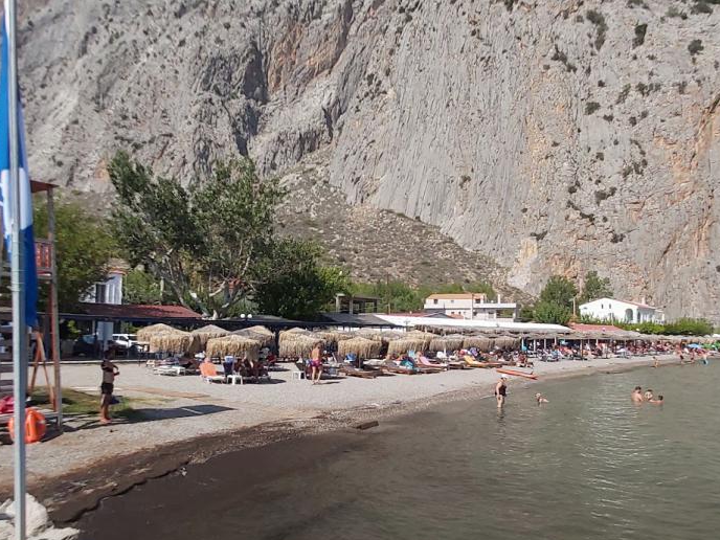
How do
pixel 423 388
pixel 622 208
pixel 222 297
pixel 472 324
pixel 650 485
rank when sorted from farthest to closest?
pixel 622 208 > pixel 472 324 > pixel 222 297 > pixel 423 388 > pixel 650 485

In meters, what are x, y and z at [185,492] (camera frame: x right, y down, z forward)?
(-2.82, 3.62, 9.84)

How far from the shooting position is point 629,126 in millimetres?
79521

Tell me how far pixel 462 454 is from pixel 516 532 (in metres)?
5.17

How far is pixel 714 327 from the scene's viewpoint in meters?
73.9

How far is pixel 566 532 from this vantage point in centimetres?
918

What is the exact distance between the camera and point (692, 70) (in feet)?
262

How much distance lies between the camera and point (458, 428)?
1766 centimetres

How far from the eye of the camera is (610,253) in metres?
77.2

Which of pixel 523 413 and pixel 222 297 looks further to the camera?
pixel 222 297

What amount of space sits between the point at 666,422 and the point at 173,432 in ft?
53.5

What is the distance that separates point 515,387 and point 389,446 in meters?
17.0

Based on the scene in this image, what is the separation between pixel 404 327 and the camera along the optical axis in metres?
42.2

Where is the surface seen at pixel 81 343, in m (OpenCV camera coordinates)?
(-13.78, 3.71, 30.32)

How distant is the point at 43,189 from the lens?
10743 mm

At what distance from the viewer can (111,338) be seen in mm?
33962

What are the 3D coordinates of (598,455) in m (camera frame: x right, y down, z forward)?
(5.82, 4.57, 14.94)

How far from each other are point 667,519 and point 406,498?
4300 mm

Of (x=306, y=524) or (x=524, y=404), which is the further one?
(x=524, y=404)

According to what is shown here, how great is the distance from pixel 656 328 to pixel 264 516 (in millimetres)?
68594

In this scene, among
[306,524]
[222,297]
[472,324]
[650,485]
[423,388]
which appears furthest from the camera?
[472,324]

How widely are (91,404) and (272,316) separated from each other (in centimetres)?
2540

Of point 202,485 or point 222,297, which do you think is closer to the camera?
point 202,485
